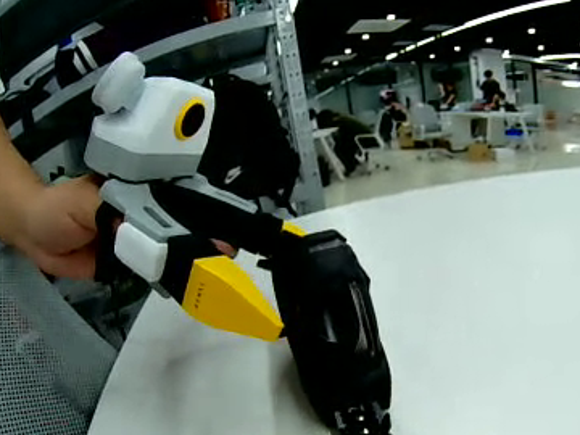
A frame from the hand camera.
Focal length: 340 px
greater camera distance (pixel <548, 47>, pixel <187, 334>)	pixel <548, 47>
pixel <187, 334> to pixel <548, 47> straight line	6.476 m
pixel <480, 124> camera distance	4.278 m
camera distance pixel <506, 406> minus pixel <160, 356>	-0.151 m
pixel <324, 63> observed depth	5.551 m
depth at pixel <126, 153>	0.178 m
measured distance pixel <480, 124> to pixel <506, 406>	5.100 m
